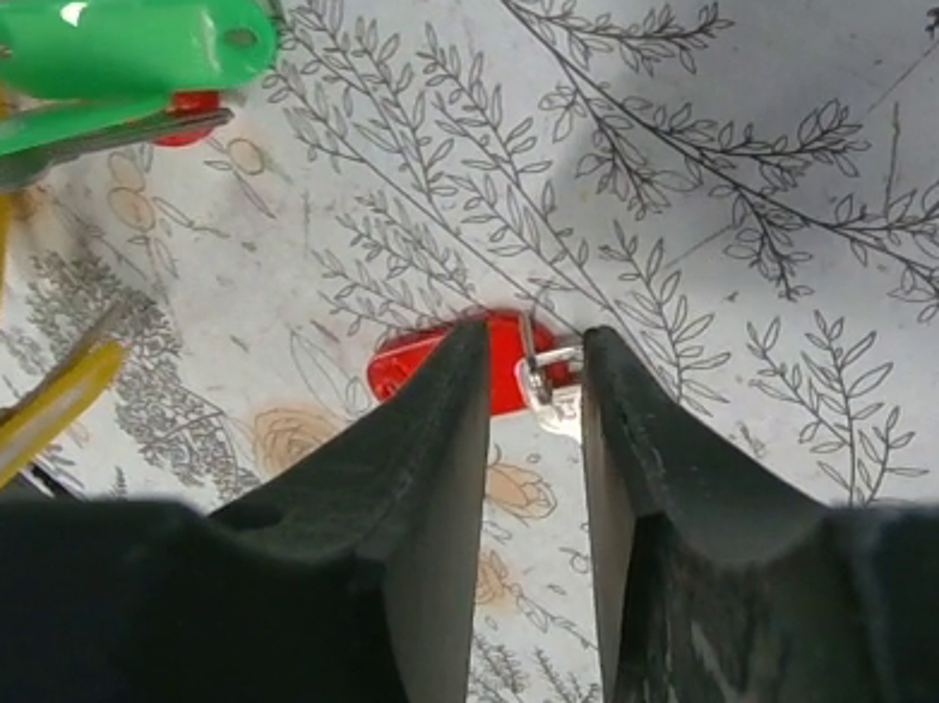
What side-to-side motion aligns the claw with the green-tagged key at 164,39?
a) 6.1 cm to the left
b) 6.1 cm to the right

a

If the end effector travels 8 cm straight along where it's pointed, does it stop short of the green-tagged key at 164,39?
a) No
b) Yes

a

